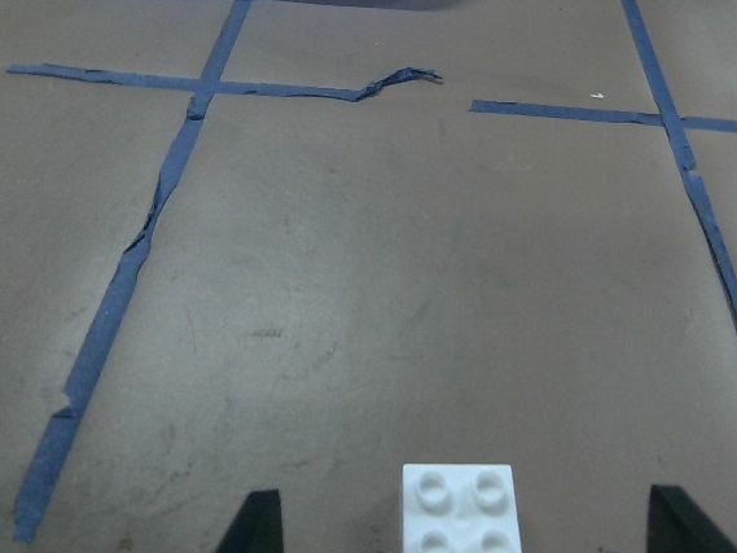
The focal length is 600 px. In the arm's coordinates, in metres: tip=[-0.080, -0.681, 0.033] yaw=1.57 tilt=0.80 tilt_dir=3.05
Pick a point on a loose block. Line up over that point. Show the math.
Loose block: pixel (464, 522)
Where the gripper would land: (458, 512)
Gap right in the picture ≈ 0.001 m
Gap up in the picture ≈ -0.003 m
Picture right, in the arm's axes = (cos(yaw), sin(yaw)) = (cos(1.57), sin(1.57)) = (0.001, 1.000)
Picture up, in the arm's axes = (-sin(yaw), cos(yaw)) = (-1.000, 0.001)
Move = gap right × picture right + gap up × picture up = 0.001 × (0.001, 1.000) + (-0.003) × (-1.000, 0.001) = (0.003, 0.001) m
New position = tip + move = (-0.080, -0.681) + (0.003, 0.001) = (-0.077, -0.680) m
Distance to move = √(0.003² + 0.001²) = 0.003 m
Lined up before the move (within 0.02 m)? 0.003 < 0.02, so yes
